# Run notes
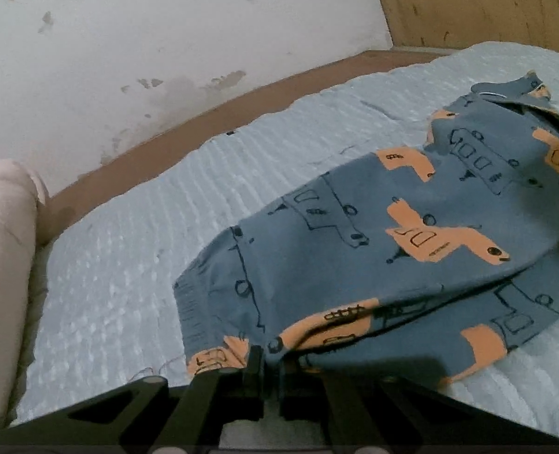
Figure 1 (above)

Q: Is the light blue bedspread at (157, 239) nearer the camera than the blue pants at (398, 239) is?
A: no
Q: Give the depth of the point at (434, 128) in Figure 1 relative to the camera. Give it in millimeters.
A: 308 mm
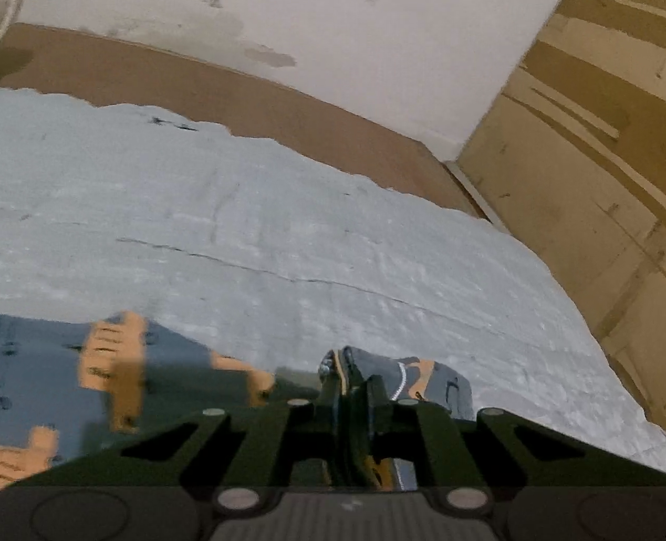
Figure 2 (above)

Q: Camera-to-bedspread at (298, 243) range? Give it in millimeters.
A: 445 mm
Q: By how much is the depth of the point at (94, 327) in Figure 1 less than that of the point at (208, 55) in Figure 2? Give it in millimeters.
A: 874 mm
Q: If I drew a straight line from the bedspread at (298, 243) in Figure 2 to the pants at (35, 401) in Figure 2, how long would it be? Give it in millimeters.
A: 323 mm
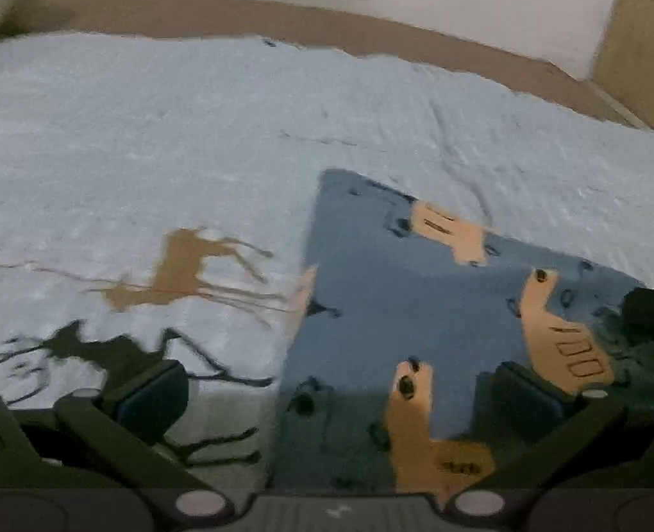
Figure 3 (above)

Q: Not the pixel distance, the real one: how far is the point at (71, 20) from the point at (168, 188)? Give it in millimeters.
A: 848 mm
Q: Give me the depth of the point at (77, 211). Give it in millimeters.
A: 256 mm
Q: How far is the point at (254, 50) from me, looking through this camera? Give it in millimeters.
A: 561 mm
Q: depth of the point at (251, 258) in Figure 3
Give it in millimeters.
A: 247 mm
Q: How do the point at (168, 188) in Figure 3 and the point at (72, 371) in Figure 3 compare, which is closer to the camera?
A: the point at (72, 371) in Figure 3
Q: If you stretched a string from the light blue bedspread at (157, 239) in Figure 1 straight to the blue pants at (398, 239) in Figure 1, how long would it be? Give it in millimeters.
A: 284 mm
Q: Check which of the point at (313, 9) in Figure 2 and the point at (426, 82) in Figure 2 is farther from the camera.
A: the point at (426, 82) in Figure 2
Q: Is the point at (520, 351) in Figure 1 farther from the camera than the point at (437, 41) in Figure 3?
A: no
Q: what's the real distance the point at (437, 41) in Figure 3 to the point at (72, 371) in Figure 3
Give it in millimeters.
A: 1259 mm
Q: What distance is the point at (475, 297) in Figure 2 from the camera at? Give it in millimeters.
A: 537 mm
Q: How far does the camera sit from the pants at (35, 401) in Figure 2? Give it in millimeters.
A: 175 mm
